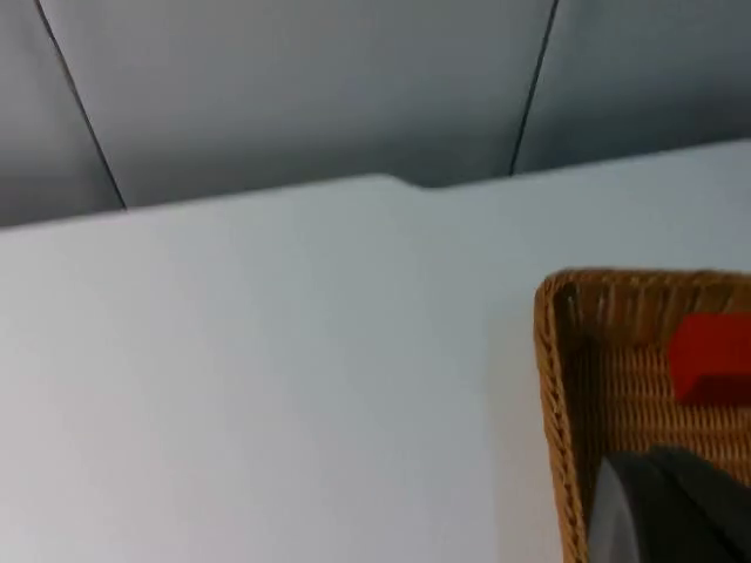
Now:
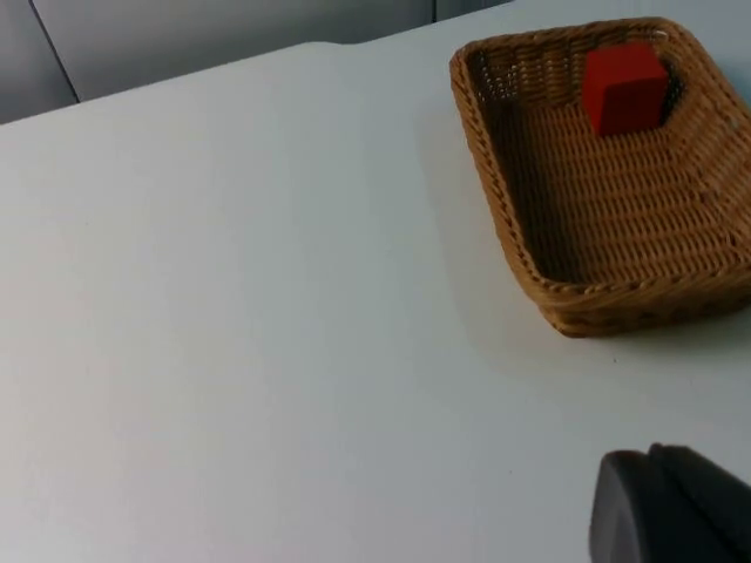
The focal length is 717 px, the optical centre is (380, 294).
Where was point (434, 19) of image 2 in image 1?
[515, 163]
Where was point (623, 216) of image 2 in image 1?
hidden
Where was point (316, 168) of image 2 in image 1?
[369, 368]
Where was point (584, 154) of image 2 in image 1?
[661, 422]
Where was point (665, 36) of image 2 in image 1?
out of view
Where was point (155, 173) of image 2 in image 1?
[195, 337]
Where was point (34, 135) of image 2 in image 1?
[69, 252]
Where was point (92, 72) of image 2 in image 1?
[139, 173]
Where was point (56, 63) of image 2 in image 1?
[102, 162]
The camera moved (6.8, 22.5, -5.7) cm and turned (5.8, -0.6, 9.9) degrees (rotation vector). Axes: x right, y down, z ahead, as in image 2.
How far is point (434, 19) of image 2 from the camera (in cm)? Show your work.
Same point in image 1: (515, 163)
Lens distortion: small
With the camera's turn undone = (515, 163) rotated by (-5.8, 0.6, -9.9) degrees = (503, 215)
Disparity in y = 215 − 19 = 196 px
Pixels from centre = 215 − 294 = -79 px
Depth = (focal length × move down − pixels from centre × move ahead) / disparity = (717 × 22.5 − (-79) × (-5.7)) / 196 = (16132.5 − 450.3) / 196 = 15682.2 / 196 = 80.0 cm
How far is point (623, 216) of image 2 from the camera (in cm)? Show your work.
Same point in image 1: hidden, so can't triangulate
Estimated depth ≈ 53.7 cm
